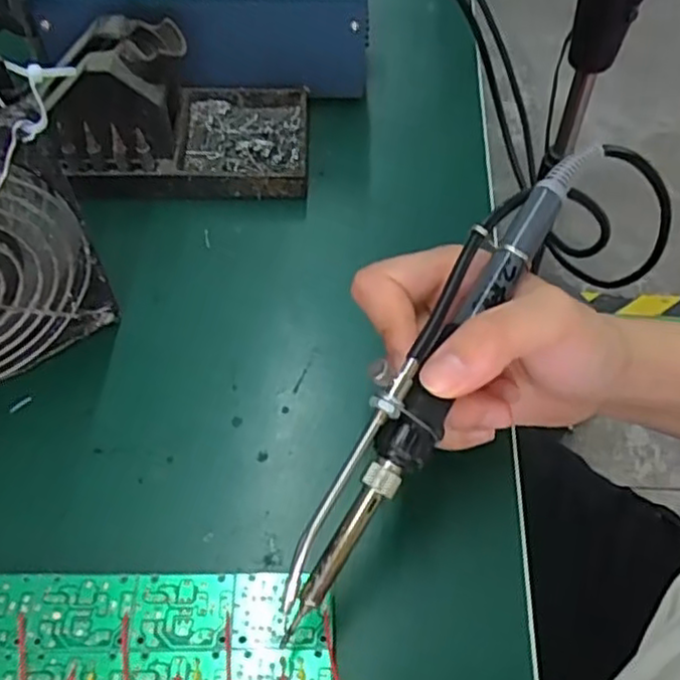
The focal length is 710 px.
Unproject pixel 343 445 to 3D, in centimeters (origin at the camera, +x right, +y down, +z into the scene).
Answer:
(0.2, 4.5, 30.1)

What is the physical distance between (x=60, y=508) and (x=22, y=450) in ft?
0.11

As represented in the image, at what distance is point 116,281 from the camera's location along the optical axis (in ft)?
1.13

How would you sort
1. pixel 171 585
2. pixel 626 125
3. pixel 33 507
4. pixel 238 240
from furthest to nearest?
pixel 626 125 > pixel 238 240 > pixel 33 507 > pixel 171 585

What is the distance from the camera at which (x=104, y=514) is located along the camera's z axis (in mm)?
280

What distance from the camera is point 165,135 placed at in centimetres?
36.4

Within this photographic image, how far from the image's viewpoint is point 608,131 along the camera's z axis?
5.214ft

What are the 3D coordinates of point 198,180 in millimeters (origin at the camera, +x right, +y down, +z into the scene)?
(-74, -84, 372)

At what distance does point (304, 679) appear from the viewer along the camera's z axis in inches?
9.32

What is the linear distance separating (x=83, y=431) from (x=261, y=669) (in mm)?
127

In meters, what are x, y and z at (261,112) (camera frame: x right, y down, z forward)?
(-0.046, -0.134, 0.414)

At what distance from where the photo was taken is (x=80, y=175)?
0.37 meters

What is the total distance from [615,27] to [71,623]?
2.401ft

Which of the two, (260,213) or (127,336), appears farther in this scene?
(260,213)

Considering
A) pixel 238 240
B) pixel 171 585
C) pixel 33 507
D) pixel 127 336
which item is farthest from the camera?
pixel 238 240

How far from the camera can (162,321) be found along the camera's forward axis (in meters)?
0.34

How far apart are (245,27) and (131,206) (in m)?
0.12

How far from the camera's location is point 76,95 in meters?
0.34

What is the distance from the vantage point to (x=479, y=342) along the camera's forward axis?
23.2 cm

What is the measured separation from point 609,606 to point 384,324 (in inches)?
10.48

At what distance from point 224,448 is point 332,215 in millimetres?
147

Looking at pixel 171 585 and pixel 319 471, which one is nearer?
pixel 171 585

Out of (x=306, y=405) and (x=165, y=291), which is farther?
(x=165, y=291)
